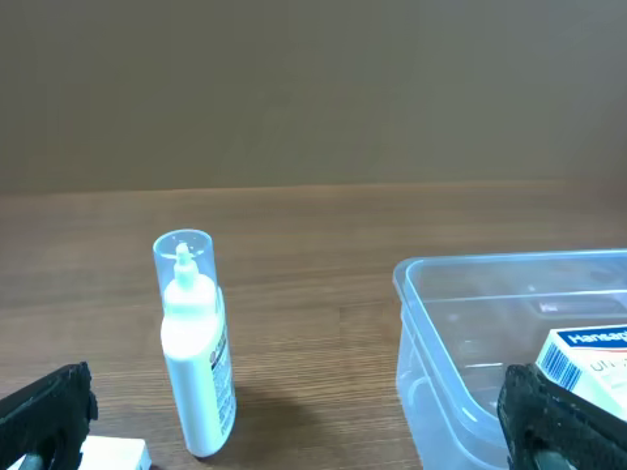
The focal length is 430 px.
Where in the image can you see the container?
(455, 341)

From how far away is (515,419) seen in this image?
0.293 ft

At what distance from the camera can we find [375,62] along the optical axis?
0.54 metres

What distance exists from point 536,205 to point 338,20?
13.57 inches

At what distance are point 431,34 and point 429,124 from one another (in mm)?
114

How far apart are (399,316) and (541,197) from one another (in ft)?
1.11

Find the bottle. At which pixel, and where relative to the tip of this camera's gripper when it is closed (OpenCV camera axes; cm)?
(195,353), offset (-5.2, 2.3, 10.6)

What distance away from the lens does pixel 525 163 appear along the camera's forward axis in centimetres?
63.2

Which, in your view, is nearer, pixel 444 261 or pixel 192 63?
pixel 444 261

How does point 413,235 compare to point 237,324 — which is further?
point 413,235

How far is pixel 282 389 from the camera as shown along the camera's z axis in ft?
0.99

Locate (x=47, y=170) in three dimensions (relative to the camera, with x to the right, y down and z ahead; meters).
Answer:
(-0.360, -0.088, 0.559)

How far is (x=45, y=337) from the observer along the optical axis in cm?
34.3

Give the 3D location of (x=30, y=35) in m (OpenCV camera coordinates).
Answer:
(-0.327, -0.230, 0.475)

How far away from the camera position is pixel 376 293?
0.40 m

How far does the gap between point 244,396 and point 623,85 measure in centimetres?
63.7

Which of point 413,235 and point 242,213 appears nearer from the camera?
point 413,235

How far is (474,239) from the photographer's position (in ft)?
1.59

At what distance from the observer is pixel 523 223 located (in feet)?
1.71
